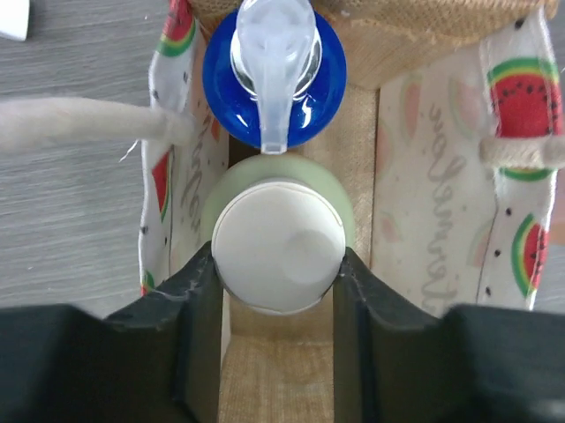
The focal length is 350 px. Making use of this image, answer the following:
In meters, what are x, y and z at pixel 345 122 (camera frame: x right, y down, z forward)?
(0.048, -0.069, 0.264)

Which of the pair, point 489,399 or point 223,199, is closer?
point 489,399

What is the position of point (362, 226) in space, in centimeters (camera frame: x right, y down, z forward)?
(6.4, 1.0, 27.7)

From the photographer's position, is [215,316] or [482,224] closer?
[215,316]

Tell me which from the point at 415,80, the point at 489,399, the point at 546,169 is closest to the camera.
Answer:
the point at 489,399

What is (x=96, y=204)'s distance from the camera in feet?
0.876

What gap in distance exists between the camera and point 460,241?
0.183 meters

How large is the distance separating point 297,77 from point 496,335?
74 millimetres

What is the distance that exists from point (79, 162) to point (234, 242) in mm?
204

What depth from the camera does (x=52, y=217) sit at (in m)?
0.267

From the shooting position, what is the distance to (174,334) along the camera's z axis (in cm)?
6.8

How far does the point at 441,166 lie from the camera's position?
0.632 feet

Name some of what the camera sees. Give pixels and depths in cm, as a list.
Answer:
- flat-capped bottle [278, 233]: 12.0 cm
- pump bottle [274, 79]: 8.6 cm

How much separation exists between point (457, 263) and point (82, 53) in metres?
0.285

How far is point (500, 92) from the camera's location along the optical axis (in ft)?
0.460

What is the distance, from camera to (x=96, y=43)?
24.7cm

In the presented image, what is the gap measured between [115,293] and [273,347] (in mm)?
135

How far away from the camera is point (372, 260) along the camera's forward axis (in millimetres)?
280
